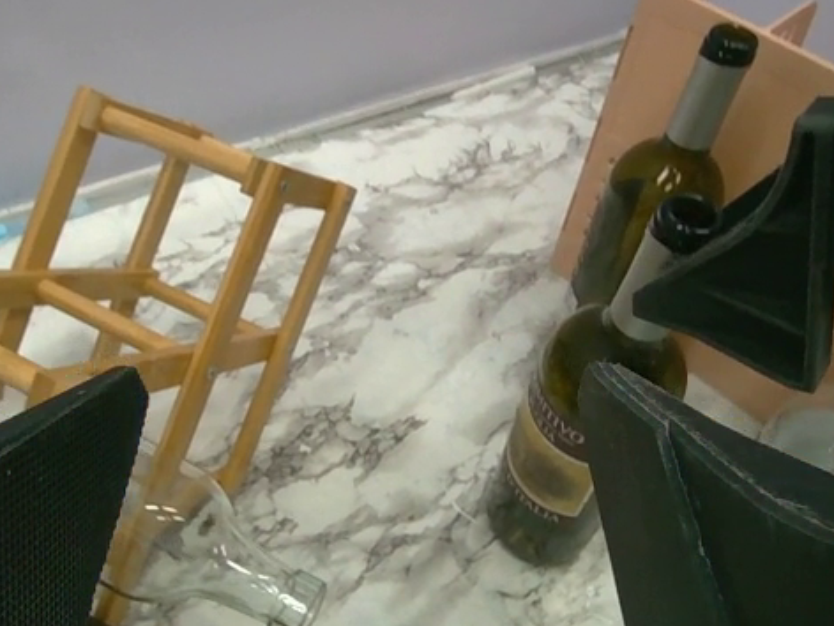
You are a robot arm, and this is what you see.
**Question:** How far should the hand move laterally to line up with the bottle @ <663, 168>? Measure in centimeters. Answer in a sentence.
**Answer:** Taken left-right from the claw, the bottle @ <663, 168> is located 17.2 centimeters to the right.

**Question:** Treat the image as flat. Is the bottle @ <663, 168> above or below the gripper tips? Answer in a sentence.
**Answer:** The bottle @ <663, 168> appears above the gripper tips in the image.

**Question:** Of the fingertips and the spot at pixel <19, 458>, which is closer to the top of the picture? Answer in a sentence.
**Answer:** The fingertips are closer to the top edge than the spot at pixel <19, 458>.

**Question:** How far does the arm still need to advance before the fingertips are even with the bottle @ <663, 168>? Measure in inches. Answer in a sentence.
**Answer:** In the pointing direction, the distance still to close between the jaws and the bottle @ <663, 168> is 10.7 inches.

